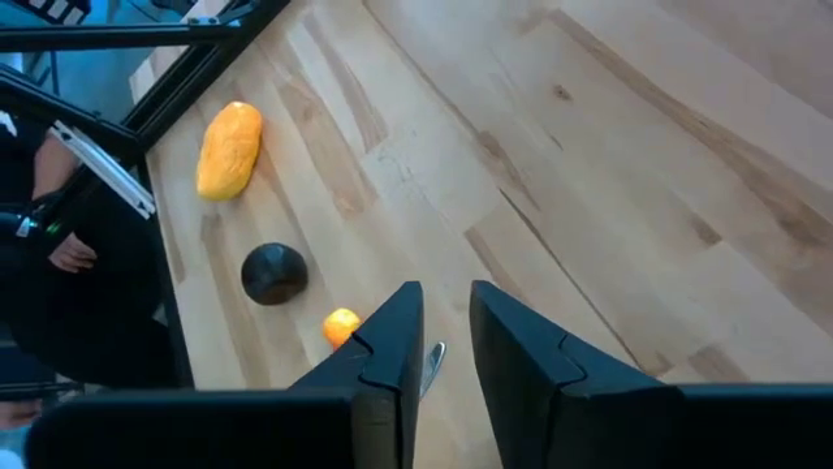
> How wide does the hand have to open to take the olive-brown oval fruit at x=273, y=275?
Approximately 5.7 cm
